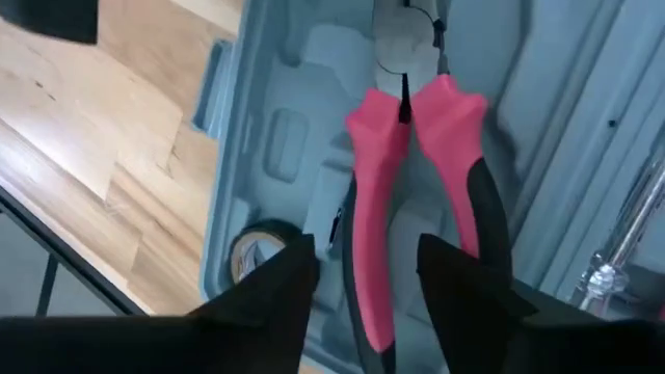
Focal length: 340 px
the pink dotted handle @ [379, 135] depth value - 4.2 inches.
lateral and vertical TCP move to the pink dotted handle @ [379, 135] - Right by 0.1 inches, up by 1.3 inches.
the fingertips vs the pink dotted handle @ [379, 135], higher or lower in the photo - Lower.
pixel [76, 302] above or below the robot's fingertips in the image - Below.
